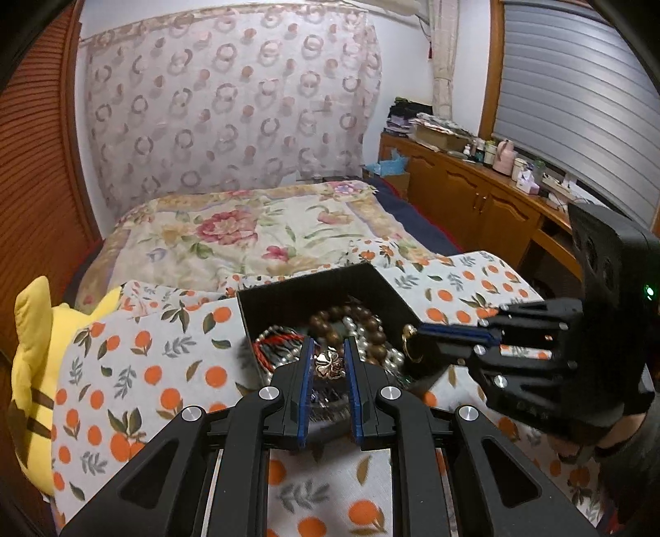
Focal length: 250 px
If I'm looking through this camera, how far away is the point at (253, 397)? Answer in a sentence. Answer: In this image, the depth of the point at (253, 397) is roughly 0.076m.
Would you say the point at (296, 215) is behind the point at (423, 166), depth-wise, from the camera's view? Answer yes or no. Answer: no
Estimate the camera's range to the point at (434, 129). Answer in a sentence. Answer: Measured from the camera, the point at (434, 129) is 1.384m away.
Do you think the point at (437, 85) or the point at (451, 385) is closer to the camera? Answer in a sentence. Answer: Between the point at (437, 85) and the point at (451, 385), the one closer to the camera is the point at (451, 385).
Estimate depth: the point at (279, 239). Answer in a sentence. Answer: From the viewpoint of this photo, the point at (279, 239) is 0.885m away.
